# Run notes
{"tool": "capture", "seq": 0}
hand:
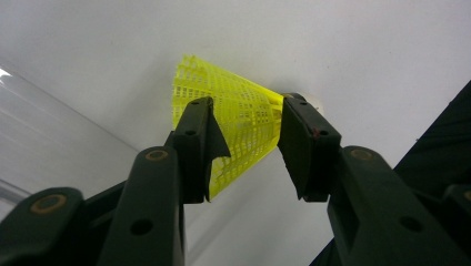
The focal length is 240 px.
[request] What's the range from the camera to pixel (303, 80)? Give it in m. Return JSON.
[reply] {"result_m": 0.150}
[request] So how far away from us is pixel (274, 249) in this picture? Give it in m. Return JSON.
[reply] {"result_m": 0.180}
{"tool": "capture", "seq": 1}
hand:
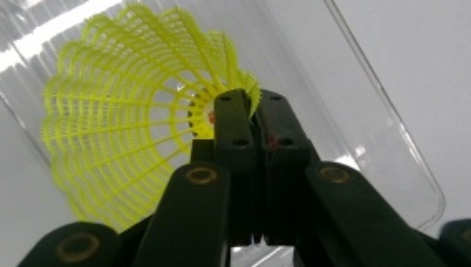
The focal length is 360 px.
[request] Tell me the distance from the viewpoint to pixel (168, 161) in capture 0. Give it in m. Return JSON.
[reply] {"result_m": 0.074}
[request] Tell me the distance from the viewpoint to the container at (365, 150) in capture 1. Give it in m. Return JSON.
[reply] {"result_m": 0.262}
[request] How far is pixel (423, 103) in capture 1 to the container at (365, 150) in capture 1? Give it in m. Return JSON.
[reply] {"result_m": 0.057}
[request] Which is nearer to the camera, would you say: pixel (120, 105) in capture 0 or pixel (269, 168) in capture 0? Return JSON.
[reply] {"result": "pixel (120, 105) in capture 0"}
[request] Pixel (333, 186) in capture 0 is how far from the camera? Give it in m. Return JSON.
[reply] {"result_m": 0.083}
